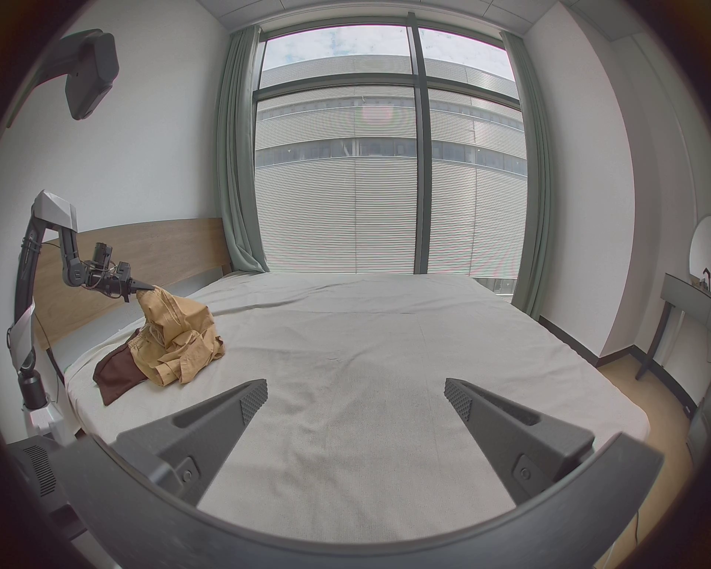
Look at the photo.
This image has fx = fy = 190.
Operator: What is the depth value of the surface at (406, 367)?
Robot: The camera is 0.48 metres from the surface at (406, 367).
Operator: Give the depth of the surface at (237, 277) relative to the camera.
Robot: About 1.32 metres.
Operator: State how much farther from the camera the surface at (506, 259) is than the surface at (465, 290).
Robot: 0.30 metres.
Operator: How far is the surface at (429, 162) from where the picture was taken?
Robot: 1.21 metres.
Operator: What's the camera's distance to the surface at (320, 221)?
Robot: About 1.45 metres from the camera.
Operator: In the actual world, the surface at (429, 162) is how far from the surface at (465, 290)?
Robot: Approximately 0.95 metres.
